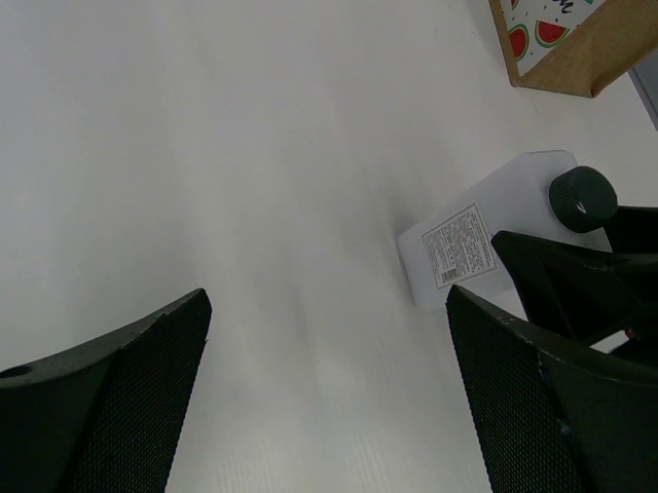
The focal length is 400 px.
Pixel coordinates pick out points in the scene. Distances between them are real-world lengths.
Question: What's the straight distance from the spot at (470,62) over to the spot at (215,110)? A rough figure will do.
Answer: 312 millimeters.

Question: Is the spot at (215,110) at a shallower depth than the spot at (470,62)?
Answer: Yep.

Question: depth of the spot at (31,180)
A rough figure will do.
Answer: 285 millimeters.

Question: Need to know if the spot at (165,477) is further from the camera than the spot at (117,370).
Answer: Yep.

Question: Determine the distance from the spot at (165,477) to the spot at (312,121). A rough figure will do.
Answer: 326 millimeters.

Question: Give me the depth of the spot at (605,128). A rough figure will do.
Answer: 524 millimeters.

